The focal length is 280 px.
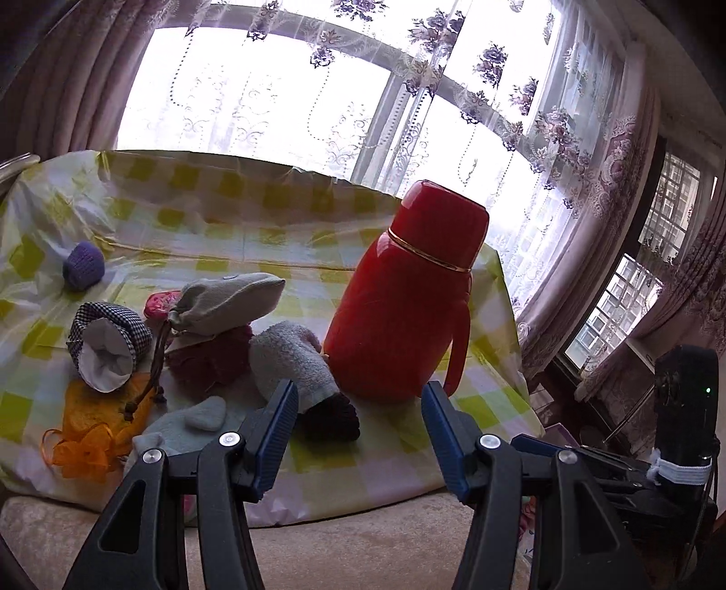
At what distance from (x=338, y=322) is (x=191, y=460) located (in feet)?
0.779

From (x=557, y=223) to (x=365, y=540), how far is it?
1.411 meters

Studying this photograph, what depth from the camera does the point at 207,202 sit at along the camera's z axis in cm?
49.0

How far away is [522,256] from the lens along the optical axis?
109.1cm

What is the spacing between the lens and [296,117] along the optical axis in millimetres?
569

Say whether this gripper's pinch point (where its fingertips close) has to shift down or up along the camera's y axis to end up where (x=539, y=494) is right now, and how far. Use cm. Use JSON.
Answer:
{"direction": "down", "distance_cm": 2.0}

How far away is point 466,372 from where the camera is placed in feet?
1.340

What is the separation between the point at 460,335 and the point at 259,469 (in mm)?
210

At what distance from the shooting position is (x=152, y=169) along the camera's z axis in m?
0.414

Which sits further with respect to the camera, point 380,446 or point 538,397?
point 538,397

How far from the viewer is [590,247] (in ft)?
2.975

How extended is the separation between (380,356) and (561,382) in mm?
2185

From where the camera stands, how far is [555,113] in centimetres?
68.2

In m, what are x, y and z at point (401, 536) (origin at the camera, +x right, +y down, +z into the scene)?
(0.032, 0.163, 0.154)

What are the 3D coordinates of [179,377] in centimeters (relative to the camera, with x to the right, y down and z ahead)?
(-17.5, 6.3, 22.9)

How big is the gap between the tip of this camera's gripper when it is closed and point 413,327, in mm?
131

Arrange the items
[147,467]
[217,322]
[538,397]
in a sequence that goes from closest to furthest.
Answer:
[147,467] < [217,322] < [538,397]

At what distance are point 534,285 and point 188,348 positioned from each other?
143.4cm

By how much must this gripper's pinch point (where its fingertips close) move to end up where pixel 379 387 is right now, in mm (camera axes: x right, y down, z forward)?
(22, 42, 153)

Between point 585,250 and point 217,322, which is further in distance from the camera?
point 585,250

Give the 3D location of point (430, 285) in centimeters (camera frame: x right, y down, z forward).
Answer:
(6.4, -2.4, 23.8)

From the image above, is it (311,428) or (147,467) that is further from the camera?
(311,428)

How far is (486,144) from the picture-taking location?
2.339 feet

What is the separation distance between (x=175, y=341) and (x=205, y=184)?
0.422 metres

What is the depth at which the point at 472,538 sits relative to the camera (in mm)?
45

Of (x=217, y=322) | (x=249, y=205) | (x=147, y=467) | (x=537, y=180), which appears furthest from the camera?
(x=537, y=180)

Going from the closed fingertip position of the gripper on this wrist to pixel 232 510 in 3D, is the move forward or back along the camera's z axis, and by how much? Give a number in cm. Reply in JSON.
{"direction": "back", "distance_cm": 8.2}
